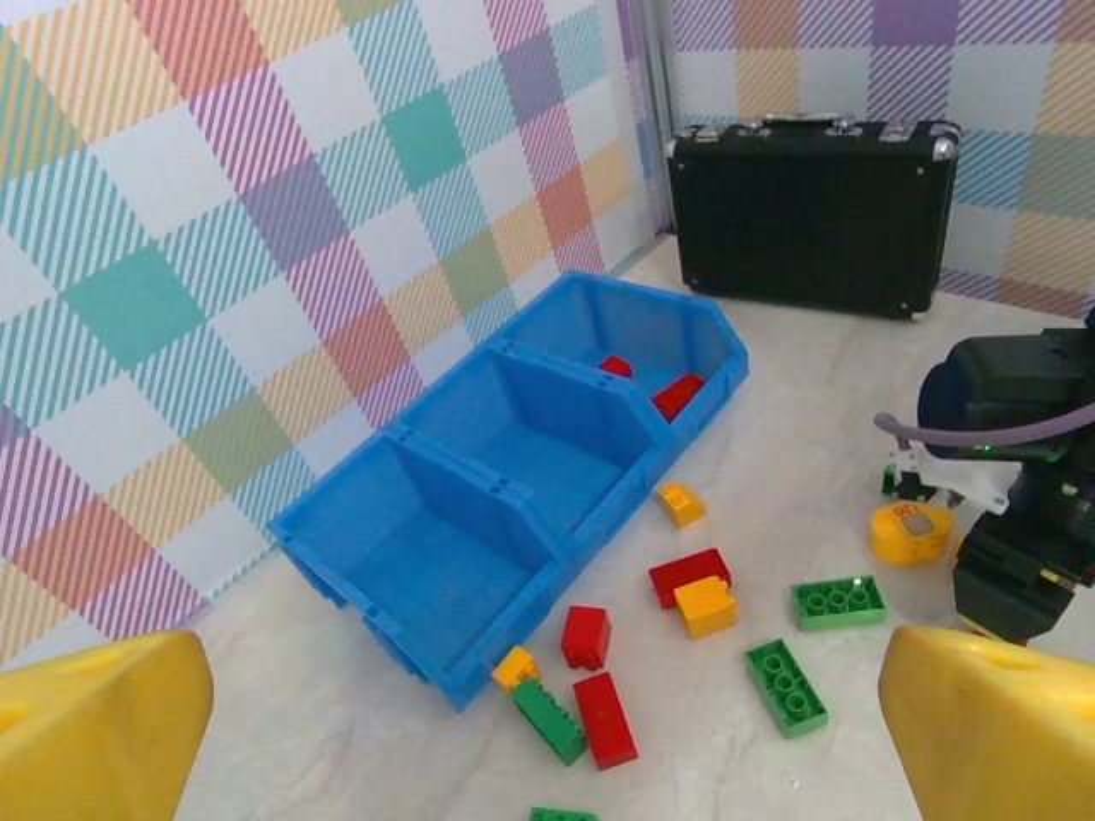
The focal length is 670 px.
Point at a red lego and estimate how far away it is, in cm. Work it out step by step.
Pixel: (587, 628)
Edges: (583, 665), (588, 607)
Apparent size = sqrt((588 - 583)**2 + (665 - 607)**2) = 58 px
Real size ~ 4.6 cm
Depth = focal length * real size / apparent size = 670 * 4.6 / 58 = 53.1 cm
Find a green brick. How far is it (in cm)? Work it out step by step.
Pixel: (796, 708)
Edges: (766, 698), (805, 678)
Apparent size = sqrt((805 - 766)**2 + (698 - 678)**2) = 44 px
Real size ~ 3.3 cm
Depth = focal length * real size / apparent size = 670 * 3.3 / 44 = 50.2 cm
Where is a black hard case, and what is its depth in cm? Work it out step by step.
Pixel: (804, 209)
Edges: (673, 204), (946, 221)
Apparent size = sqrt((946 - 673)**2 + (221 - 204)**2) = 274 px
Real size ~ 29.5 cm
Depth = focal length * real size / apparent size = 670 * 29.5 / 274 = 72.1 cm
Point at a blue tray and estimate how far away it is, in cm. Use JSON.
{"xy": [457, 522], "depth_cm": 69.7}
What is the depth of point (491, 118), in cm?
80.4
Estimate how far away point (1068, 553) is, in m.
0.399
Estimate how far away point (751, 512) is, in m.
0.633
